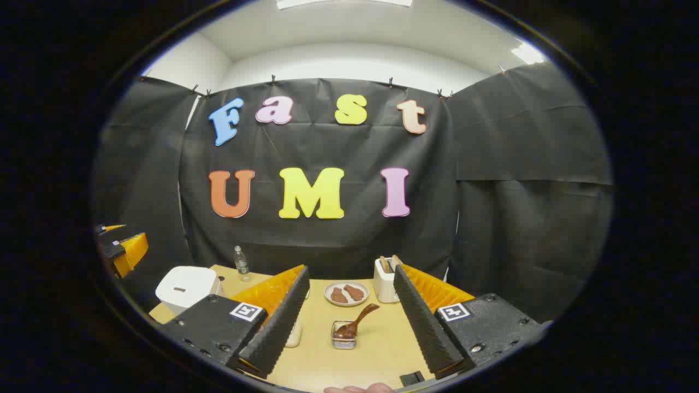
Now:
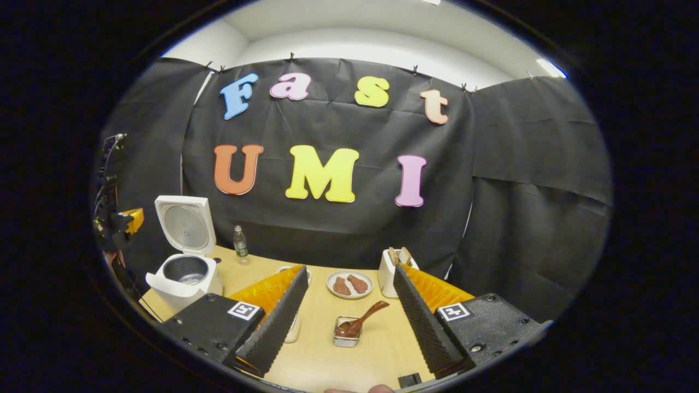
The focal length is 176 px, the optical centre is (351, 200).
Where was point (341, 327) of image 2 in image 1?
[339, 331]
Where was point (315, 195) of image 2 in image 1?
[307, 214]
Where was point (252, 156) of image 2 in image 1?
[245, 181]
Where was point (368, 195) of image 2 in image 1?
[356, 210]
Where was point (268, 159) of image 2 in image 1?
[260, 183]
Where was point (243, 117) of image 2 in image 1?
[233, 143]
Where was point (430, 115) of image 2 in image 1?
[408, 126]
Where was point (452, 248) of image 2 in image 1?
[446, 252]
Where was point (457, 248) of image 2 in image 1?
[450, 251]
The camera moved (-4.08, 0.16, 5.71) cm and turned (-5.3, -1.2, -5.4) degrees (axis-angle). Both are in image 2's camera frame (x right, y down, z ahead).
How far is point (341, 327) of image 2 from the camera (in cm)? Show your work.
Match in image 1: (339, 331)
Lens distortion: too large to triangulate
Depth ≈ 36.6 cm
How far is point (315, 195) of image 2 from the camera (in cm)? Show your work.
Match in image 1: (307, 214)
Lens distortion: small
Without the rotation = (307, 214) rotated by (5.3, 1.2, 5.4) degrees = (311, 194)
Shift in x = 311 − 315 = -4 px, too small to triangulate
Depth ≈ 88.4 cm
